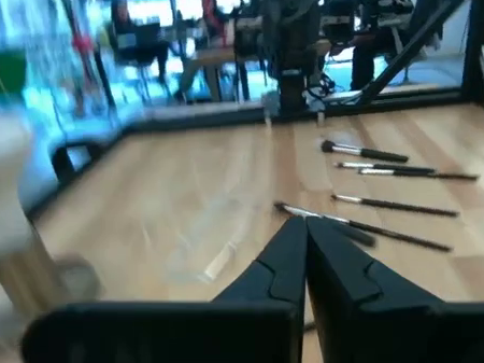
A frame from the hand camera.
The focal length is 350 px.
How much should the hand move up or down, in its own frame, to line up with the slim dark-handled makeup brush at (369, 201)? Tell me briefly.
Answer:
It's 11.8cm down in the gripper's frame.
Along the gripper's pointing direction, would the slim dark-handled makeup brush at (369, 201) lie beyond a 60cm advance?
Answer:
nope
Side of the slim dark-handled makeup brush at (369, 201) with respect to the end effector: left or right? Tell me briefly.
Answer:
That's right.
